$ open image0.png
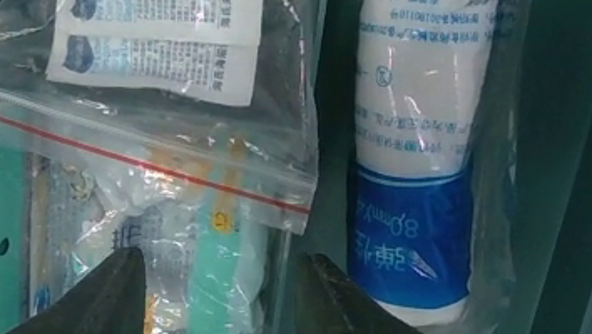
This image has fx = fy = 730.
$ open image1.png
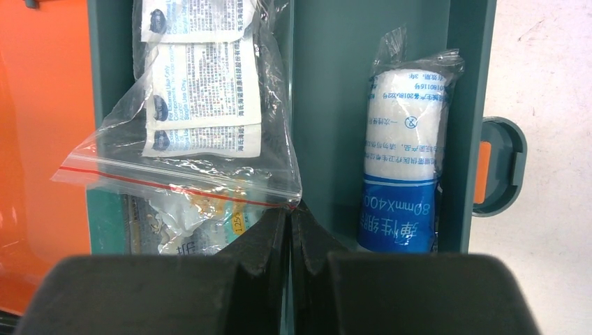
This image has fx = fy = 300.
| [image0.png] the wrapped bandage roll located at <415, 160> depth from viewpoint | 16.7 centimetres |
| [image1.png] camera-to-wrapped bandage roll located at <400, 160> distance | 11.8 centimetres |
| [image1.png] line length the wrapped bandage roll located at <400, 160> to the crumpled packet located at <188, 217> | 8.9 centimetres |
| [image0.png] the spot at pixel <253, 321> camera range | 19.8 centimetres |
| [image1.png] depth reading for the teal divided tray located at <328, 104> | 15.3 centimetres |
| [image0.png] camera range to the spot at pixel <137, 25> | 17.0 centimetres |
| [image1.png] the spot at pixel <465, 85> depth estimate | 12.6 centimetres |
